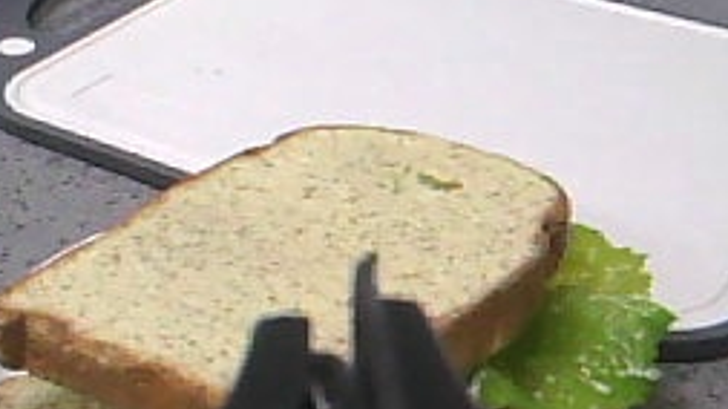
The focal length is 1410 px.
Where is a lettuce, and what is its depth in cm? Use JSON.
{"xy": [576, 367], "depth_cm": 36.6}
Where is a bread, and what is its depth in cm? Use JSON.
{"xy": [136, 321], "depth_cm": 35.7}
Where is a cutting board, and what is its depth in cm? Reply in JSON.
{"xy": [700, 142], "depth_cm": 54.7}
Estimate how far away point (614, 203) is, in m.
0.51
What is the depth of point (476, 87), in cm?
58.6
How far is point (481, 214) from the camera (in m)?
0.39
